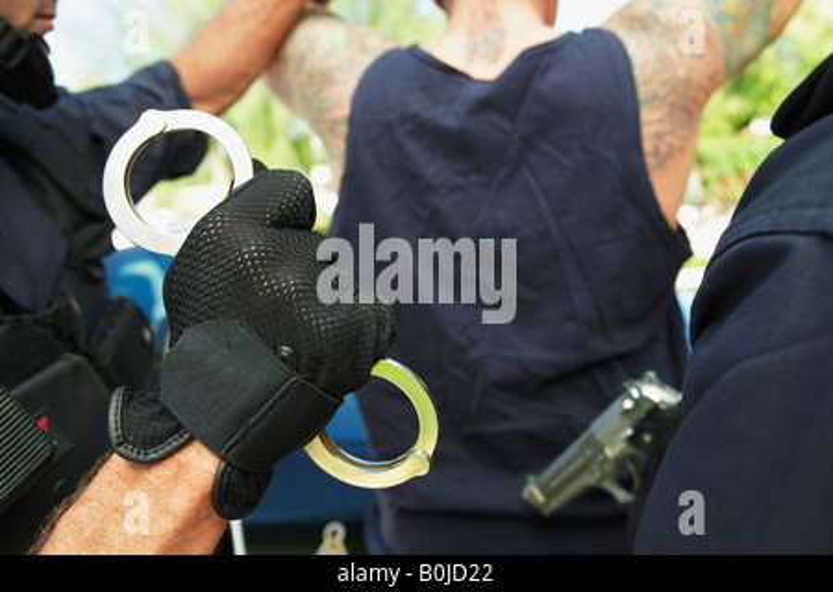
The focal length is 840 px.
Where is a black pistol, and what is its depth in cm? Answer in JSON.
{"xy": [604, 448], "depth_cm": 78.0}
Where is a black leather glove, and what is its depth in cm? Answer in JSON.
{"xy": [250, 345], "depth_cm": 46.6}
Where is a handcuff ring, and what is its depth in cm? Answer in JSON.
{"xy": [136, 150], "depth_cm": 46.5}
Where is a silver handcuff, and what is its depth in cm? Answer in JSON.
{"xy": [174, 243], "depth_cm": 46.8}
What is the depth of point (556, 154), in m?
0.759
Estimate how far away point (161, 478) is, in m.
0.490
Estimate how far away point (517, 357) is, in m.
0.779
